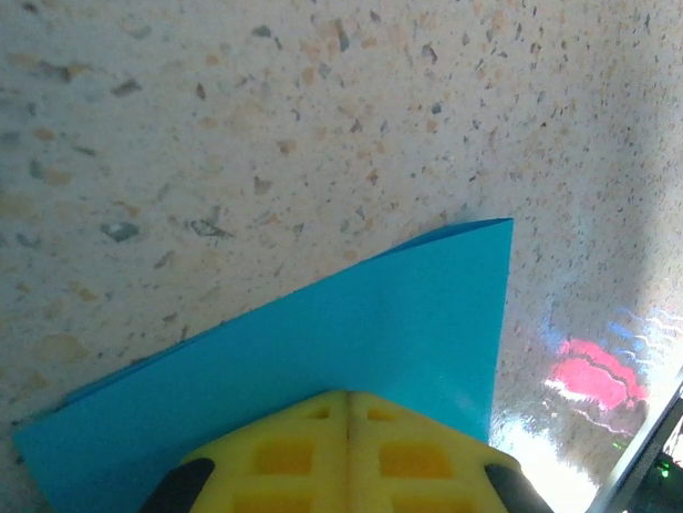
the spot at pixel (552, 136) depth (centimetres): 12.2
the spot at pixel (514, 442) depth (centimetres): 16.7
the spot at pixel (216, 408) depth (centimetres): 7.2
the spot at pixel (478, 110) depth (centimetres): 9.7
